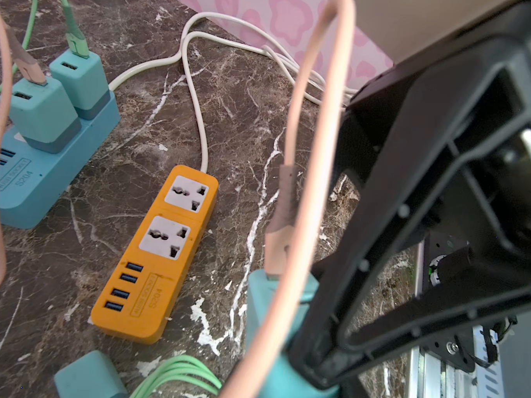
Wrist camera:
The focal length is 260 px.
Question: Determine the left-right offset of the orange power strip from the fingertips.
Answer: 11.4cm to the left

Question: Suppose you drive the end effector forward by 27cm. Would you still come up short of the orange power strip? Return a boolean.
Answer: false

